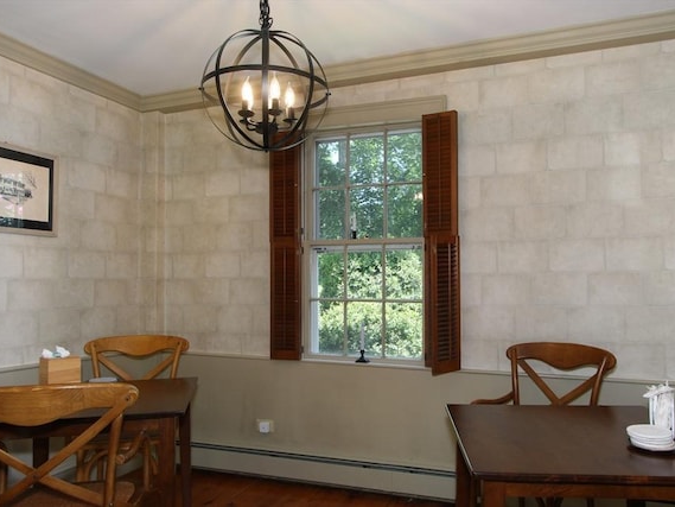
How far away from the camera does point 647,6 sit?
8.66 ft

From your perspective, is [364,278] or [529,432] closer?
[529,432]

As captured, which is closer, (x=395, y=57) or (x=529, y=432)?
(x=529, y=432)

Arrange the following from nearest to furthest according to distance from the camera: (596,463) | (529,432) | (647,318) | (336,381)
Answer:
(596,463)
(529,432)
(647,318)
(336,381)

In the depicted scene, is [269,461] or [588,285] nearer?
[588,285]

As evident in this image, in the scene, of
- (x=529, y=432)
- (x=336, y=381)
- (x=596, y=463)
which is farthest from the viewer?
(x=336, y=381)

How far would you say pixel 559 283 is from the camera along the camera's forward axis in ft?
9.91

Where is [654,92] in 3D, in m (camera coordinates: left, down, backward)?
(-1.76, -0.90, -2.86)

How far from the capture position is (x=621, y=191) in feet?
9.55

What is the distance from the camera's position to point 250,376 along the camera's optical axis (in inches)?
147

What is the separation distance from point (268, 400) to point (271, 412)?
0.08 m

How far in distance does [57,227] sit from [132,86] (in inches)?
45.5

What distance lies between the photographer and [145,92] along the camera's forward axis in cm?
394

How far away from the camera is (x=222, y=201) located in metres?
3.92

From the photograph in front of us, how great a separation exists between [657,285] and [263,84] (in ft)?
7.70

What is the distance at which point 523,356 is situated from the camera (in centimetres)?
279

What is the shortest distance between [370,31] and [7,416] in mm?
2514

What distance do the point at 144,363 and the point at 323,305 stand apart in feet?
4.66

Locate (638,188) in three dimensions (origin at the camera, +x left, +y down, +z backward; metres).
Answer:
(-1.68, -0.36, -2.88)

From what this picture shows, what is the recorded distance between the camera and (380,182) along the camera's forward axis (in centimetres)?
352

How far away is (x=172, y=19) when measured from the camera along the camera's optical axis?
9.32 feet

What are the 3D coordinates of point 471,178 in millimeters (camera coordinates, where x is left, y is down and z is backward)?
(-834, -465, -3240)

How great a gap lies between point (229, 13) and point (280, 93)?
0.95 meters
